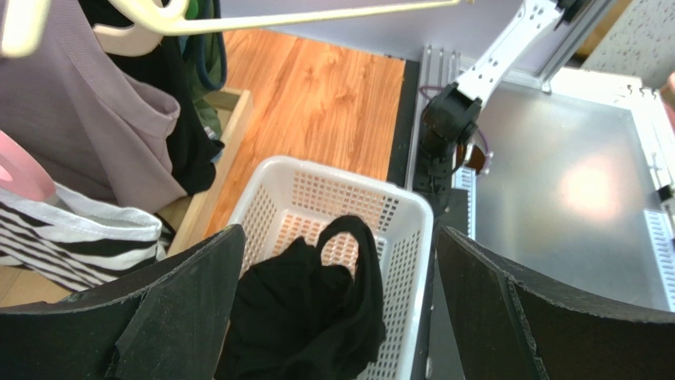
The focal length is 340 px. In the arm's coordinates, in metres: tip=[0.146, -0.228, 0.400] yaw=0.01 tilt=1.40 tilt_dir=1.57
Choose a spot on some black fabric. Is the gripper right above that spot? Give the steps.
Black fabric: pixel (306, 334)
Spot straight below the gripper: (325, 336)
Error right in the image ≈ -0.024 m
Error up in the image ≈ 0.004 m
Image right, in the arm's axes = (cos(yaw), sin(yaw)) = (cos(0.01), sin(0.01)) = (1.000, 0.010)
Image up, in the arm's axes = (-sin(yaw), cos(yaw)) = (-0.010, 1.000)
Move = error right * image right + error up * image up = -0.024 * (1.000, 0.010) + 0.004 * (-0.010, 1.000) = (-0.024, 0.004) m
Goal = tip + move = (0.146, -0.228) + (-0.024, 0.004) = (0.122, -0.224) m
Distance to move = sqrt((-0.024)^2 + 0.004^2) = 0.024 m
Lined up (within 0.02 m)? 0.024 >= 0.02, so no
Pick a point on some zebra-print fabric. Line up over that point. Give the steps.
Zebra-print fabric: pixel (83, 241)
Spot straight below the gripper: (325, 336)
Error right in the image ≈ -0.172 m
Error up in the image ≈ 0.029 m
Image right, in the arm's axes = (cos(yaw), sin(yaw)) = (cos(0.01), sin(0.01)) = (1.000, 0.010)
Image up, in the arm's axes = (-sin(yaw), cos(yaw)) = (-0.010, 1.000)
Move = error right * image right + error up * image up = -0.172 * (1.000, 0.010) + 0.029 * (-0.010, 1.000) = (-0.172, 0.027) m
Goal = tip + move = (0.146, -0.228) + (-0.172, 0.027) = (-0.026, -0.201) m
Distance to move = sqrt((-0.172)^2 + 0.027^2) = 0.174 m
Already lined up (within 0.02 m)? 0.174 >= 0.02, so no
